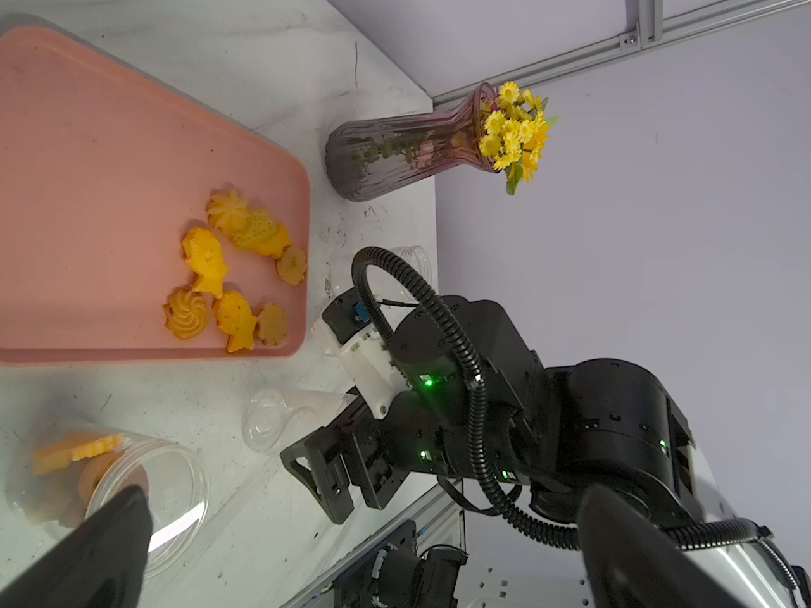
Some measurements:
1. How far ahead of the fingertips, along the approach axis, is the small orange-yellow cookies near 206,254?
The remaining forward travel before the fingers are even with the small orange-yellow cookies near 206,254 is 29.1 cm.
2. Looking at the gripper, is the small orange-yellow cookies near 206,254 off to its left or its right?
Relative to the gripper, the small orange-yellow cookies near 206,254 is on the left.
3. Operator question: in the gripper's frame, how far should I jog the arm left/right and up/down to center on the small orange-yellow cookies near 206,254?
The alignment correction needed for the small orange-yellow cookies near 206,254 in the tool frame is 14.9 cm to the left and 7.7 cm down.
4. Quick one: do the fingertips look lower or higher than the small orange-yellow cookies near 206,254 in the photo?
The fingertips are lower in the photo.
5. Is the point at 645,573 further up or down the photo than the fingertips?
In the photo, the point at 645,573 appears further down.
